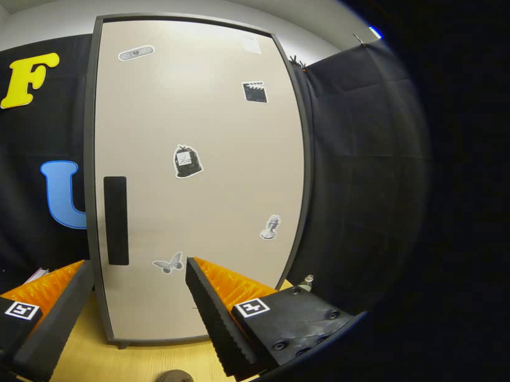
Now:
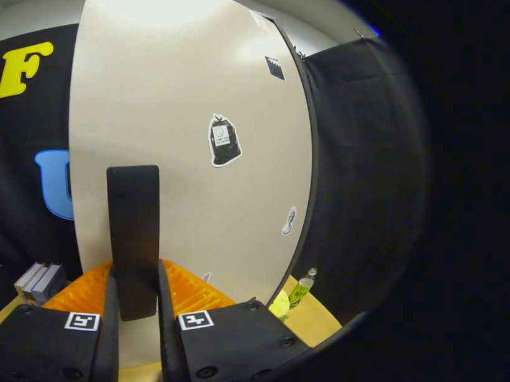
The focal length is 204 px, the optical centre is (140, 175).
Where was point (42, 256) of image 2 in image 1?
[46, 263]
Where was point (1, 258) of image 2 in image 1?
[5, 264]
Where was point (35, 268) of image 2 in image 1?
[39, 274]
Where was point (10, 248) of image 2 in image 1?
[15, 254]
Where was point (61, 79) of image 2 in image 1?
[67, 92]
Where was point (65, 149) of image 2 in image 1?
[73, 160]
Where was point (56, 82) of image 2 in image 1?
[61, 95]
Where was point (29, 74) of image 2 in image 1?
[36, 85]
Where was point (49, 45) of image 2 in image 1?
[55, 56]
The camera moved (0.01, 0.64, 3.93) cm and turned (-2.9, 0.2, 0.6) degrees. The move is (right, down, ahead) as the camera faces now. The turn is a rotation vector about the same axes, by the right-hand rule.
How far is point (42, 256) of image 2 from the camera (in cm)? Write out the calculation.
Match in image 1: (46, 263)
Lens distortion: too large to triangulate
Estimated depth ~ 68.7 cm
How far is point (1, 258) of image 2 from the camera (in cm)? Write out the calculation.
Match in image 1: (5, 264)
Lens distortion: too large to triangulate
Estimated depth ~ 64.3 cm
